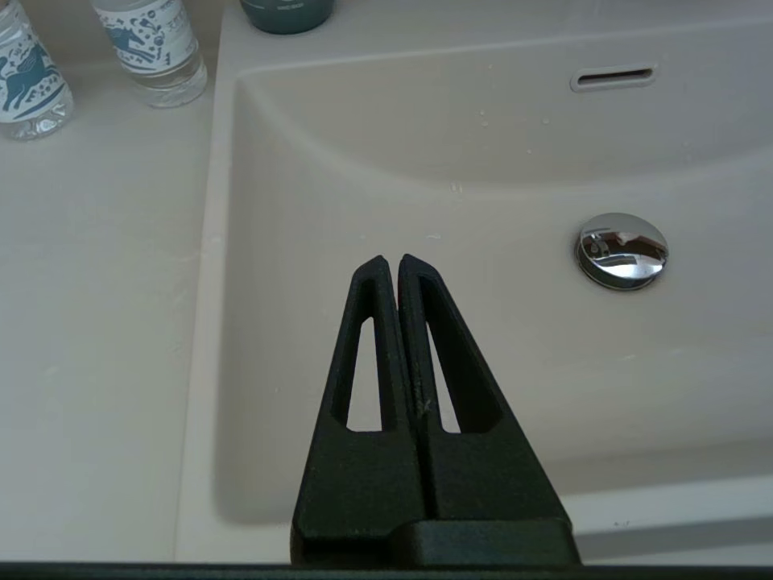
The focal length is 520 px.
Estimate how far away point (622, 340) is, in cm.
38.1
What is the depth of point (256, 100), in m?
0.397
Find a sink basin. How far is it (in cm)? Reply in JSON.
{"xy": [430, 151], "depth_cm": 43.7}
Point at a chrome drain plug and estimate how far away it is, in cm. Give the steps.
Position in the image: (620, 244)
Edge pixels: (579, 234), (663, 268)
Size in the image = √((663 − 579)² + (268 − 234)²) = 91 px
True size ≈ 6.7 cm
Depth = focal length × true size ÷ size in the image = 520 × 6.7 ÷ 91 = 38.3 cm
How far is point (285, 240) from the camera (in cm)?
36.8
